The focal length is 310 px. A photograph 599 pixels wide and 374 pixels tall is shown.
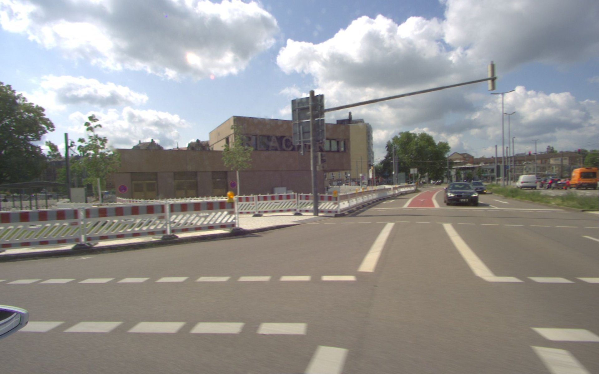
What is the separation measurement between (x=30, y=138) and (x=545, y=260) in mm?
73094

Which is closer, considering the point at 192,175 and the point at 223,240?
the point at 223,240

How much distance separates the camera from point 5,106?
49.8 meters

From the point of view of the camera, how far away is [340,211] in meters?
15.8

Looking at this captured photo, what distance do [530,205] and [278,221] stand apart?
54.6 feet

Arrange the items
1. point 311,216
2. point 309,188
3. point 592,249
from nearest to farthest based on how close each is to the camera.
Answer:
point 592,249
point 311,216
point 309,188

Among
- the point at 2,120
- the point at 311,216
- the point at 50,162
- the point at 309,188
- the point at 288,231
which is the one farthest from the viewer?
the point at 50,162

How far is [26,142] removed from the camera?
179ft

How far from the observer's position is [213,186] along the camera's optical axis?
26332 mm

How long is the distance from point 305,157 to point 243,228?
68.0 feet

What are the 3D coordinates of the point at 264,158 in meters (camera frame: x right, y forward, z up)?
(-3.28, 28.25, 3.04)

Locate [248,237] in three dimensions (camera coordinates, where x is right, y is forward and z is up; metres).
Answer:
(-1.58, 9.43, -1.33)

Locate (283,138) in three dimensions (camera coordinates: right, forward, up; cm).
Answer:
(-161, 2939, 503)

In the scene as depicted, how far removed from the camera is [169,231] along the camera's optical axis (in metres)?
11.0

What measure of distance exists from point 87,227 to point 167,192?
9.25 meters

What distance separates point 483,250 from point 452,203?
52.5ft

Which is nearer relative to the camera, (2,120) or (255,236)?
(255,236)

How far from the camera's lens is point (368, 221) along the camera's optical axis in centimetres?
1223

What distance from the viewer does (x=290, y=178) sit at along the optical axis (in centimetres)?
2961

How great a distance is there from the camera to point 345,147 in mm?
33029

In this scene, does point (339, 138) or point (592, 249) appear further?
point (339, 138)

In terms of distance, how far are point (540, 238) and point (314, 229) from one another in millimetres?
6287

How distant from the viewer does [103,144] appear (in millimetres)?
16249
